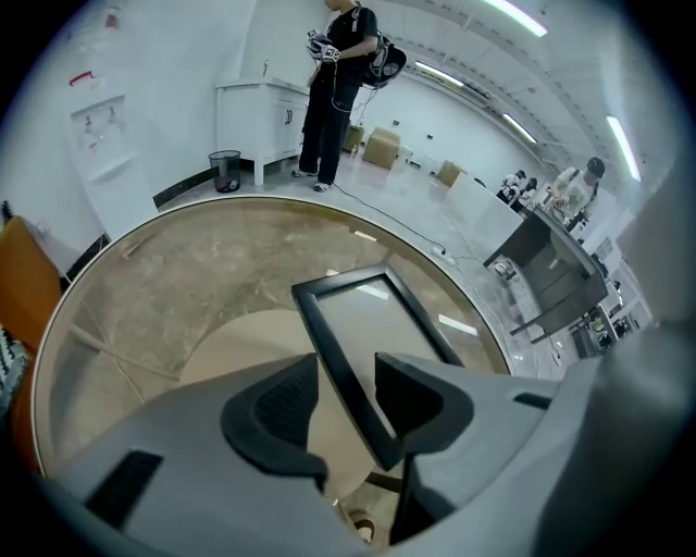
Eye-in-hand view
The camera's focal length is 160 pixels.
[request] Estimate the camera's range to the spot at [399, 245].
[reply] 0.265 m
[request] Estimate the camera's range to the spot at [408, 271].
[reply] 0.257 m
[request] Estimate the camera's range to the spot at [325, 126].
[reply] 1.014 m
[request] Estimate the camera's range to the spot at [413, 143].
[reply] 3.907 m
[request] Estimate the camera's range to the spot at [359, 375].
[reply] 0.107 m
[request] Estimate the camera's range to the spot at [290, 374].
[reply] 0.070 m
